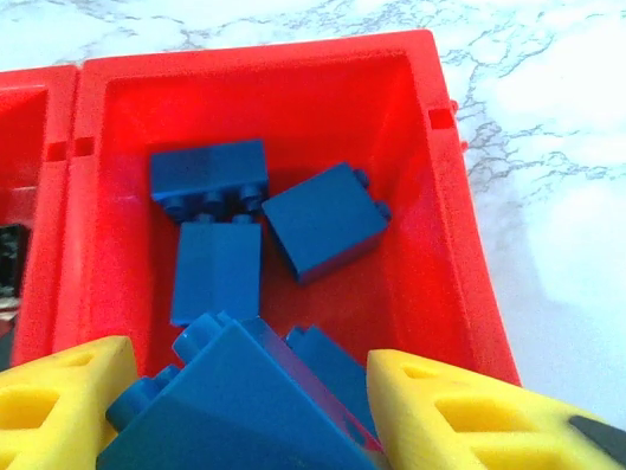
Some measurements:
If I stand where the camera is, which way do I move my hand to go from the blue lego at pixel (x=326, y=220) to the two-stud blue brick at pixel (x=218, y=271), right or left?
=> left
Of the left or right border of the picture, which does the two-stud blue brick at pixel (x=218, y=271) sit away from?
=> right
